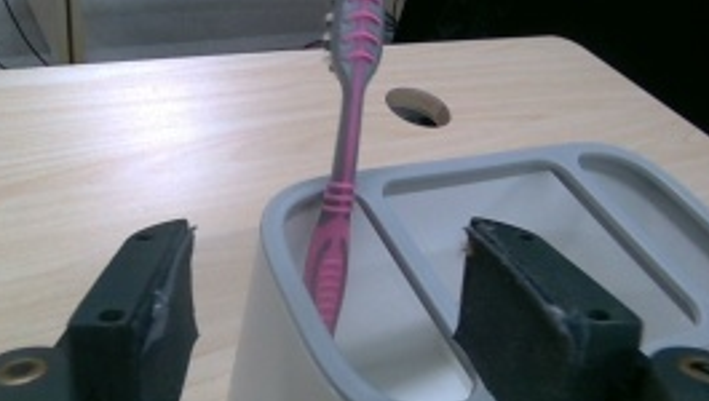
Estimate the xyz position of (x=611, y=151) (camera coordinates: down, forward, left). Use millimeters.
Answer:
(-17, 215, -87)

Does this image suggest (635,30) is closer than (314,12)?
Yes

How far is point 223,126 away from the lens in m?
0.355

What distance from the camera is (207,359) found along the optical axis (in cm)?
23.6

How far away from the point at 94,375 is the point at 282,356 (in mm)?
75

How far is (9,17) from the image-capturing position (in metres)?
1.295

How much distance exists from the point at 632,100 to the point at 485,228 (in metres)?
0.497

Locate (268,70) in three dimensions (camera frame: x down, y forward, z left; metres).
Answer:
(-0.093, 0.418, 0.063)

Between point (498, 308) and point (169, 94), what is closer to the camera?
point (498, 308)

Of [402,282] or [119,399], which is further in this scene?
[402,282]

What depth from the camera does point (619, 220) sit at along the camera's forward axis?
188mm

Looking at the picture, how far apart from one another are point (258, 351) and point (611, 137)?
399 mm

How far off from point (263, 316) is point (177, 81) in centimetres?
27.2

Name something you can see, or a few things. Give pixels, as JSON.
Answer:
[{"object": "pink toothbrush", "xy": [346, 135]}]

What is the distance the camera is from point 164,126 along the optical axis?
0.340 metres

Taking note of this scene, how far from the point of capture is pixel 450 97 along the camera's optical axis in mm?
460

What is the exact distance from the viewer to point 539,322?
81 millimetres

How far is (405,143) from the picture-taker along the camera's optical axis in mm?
396
